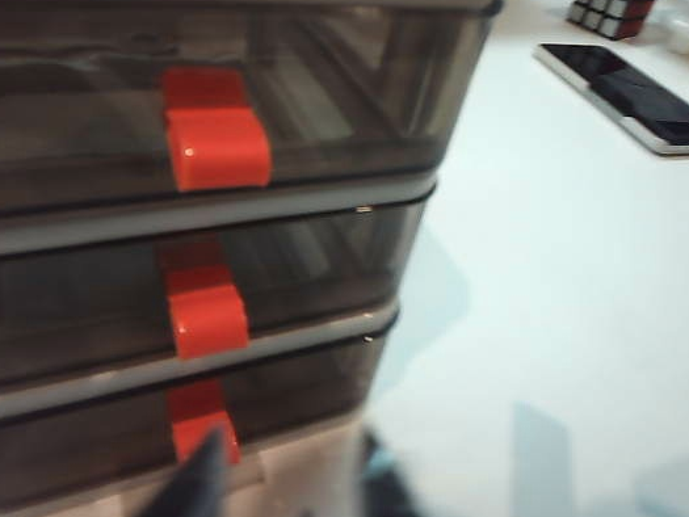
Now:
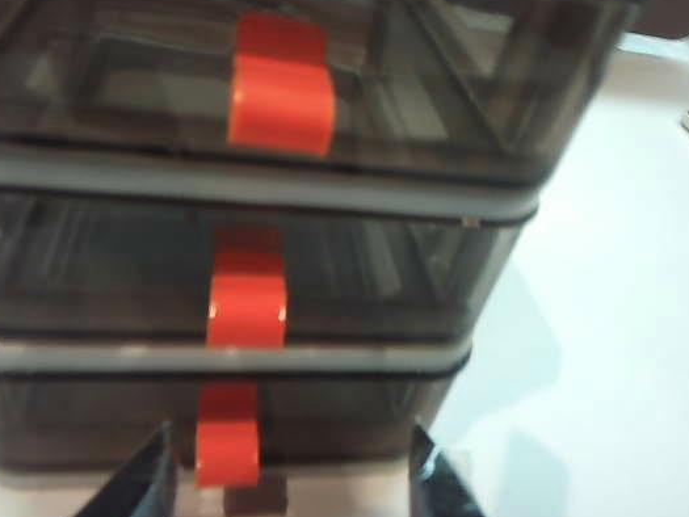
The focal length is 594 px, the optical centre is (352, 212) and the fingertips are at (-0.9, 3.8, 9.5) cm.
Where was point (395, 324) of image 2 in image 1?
[333, 300]
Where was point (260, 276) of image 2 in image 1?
[213, 288]
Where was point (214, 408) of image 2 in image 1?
[184, 407]
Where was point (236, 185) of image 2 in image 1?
[180, 217]
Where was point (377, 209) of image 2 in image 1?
[305, 210]
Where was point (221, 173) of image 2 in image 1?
[164, 210]
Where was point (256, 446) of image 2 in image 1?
[232, 430]
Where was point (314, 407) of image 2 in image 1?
[273, 385]
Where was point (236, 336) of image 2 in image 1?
[205, 345]
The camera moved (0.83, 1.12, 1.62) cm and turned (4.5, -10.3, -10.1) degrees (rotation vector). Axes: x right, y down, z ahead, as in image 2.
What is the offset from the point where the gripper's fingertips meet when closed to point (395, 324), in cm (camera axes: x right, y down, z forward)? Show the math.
In image 1: (333, 300)
Lens distortion: small
With the camera's turn undone = (333, 300) rotated by (-4.5, 10.3, 10.1) degrees = (421, 354)
Shift in y = 354 - 324 = 30 px
Pixels from centre = 354 - 212 = 142 px
Depth = (focal length × move down - pixels from centre × move ahead) / shift = (594 × 1.12 - 142 × 1.62) / 30 = (665.28 - 230.04) / 30 = 435.24 / 30 = 14.5 cm
Right of the camera = (x - centre x) × depth / focal length = (395 - 352) × 14.5 / 594 = 1.0 cm
Down from the camera = (y - centre y) × depth / focal length = (324 - 212) × 14.5 / 594 = 2.7 cm
Offset = (right, down, depth) - fingertips = (1.0, 2.7, 14.5) - (-0.9, 3.8, 9.5) = (1.9, -1.1, 5.0) cm
Between the fingers? no
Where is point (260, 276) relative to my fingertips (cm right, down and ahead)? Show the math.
In image 1: (213, 288)
Lens distortion: small
With the camera's turn undone = (213, 288) rotated by (-4.5, 10.3, 10.1) degrees = (306, 317)
Shift in x = 306 - 260 = 46 px
Pixels from centre = 306 - 352 = -46 px
Depth = (focal length × move right - pixels from centre × move ahead) / shift = (594 × 0.83 - (-46) × 1.62) / 46 = (493.02 - (-74.52)) / 46 = 567.54 / 46 = 12.3 cm
Right of the camera = (x - centre x) × depth / focal length = (260 - 352) × 12.3 / 594 = -1.9 cm
Down from the camera = (y - centre y) × depth / focal length = (276 - 212) × 12.3 / 594 = 1.3 cm
Offset = (right, down, depth) - fingertips = (-1.9, 1.3, 12.3) - (-0.9, 3.8, 9.5) = (-1.0, -2.5, 2.8) cm
Between the fingers? no
